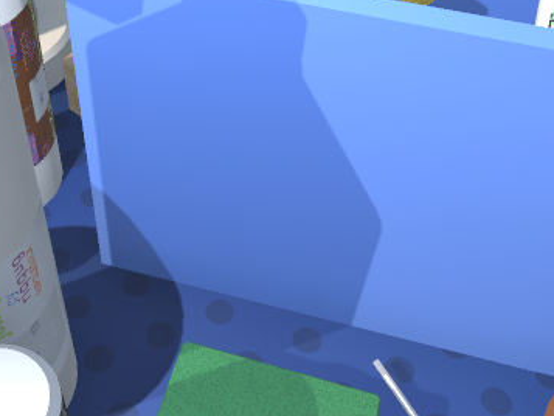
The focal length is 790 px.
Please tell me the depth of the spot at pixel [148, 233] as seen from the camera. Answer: ~45.3 cm
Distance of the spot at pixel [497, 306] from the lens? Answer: ~43.3 cm
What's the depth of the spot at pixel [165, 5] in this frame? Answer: ~32.7 cm
